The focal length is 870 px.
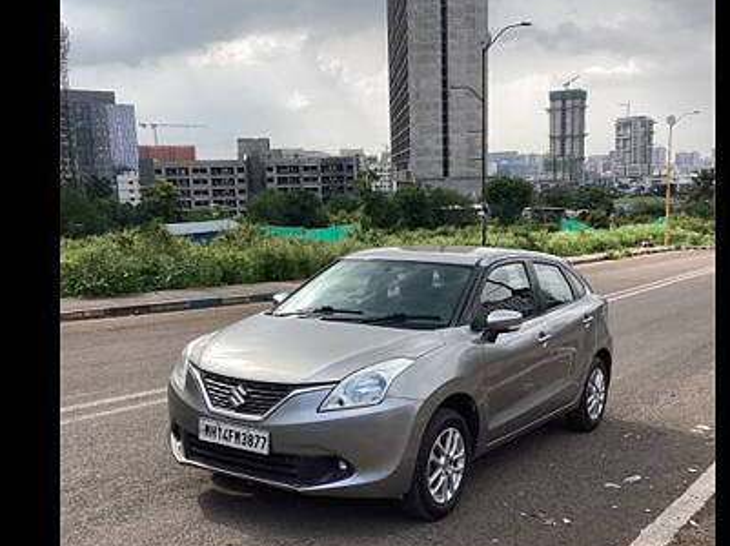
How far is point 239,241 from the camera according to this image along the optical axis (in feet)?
76.1

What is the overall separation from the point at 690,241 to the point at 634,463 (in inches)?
1797

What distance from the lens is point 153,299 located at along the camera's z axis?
17.2 metres

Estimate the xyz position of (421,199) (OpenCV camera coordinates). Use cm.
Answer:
(499, -649, 7722)

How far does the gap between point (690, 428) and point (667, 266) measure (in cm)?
2384

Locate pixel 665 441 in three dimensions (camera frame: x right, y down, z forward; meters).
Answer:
(2.38, 1.33, 6.76)

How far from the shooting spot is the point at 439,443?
15.8 feet

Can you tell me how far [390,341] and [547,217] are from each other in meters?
65.1

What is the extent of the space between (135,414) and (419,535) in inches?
132

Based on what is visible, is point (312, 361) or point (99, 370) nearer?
point (312, 361)

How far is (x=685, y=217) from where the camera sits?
56.2 meters

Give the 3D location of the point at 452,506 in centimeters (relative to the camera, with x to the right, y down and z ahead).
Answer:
(50, 135, 492)

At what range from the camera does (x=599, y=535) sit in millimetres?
4695

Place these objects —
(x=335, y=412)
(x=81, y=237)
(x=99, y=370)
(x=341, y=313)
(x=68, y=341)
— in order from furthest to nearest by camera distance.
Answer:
(x=81, y=237)
(x=68, y=341)
(x=99, y=370)
(x=341, y=313)
(x=335, y=412)

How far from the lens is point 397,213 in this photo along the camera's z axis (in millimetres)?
76490

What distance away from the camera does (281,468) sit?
14.9ft

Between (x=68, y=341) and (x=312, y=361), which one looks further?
(x=68, y=341)

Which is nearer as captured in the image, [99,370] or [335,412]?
[335,412]

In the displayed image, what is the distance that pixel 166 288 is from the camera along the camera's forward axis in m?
19.2

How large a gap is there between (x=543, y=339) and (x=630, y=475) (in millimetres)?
1106

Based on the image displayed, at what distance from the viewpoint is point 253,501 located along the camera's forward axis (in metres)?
5.02

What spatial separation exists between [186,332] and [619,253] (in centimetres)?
2848

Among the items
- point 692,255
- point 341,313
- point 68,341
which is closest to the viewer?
point 341,313
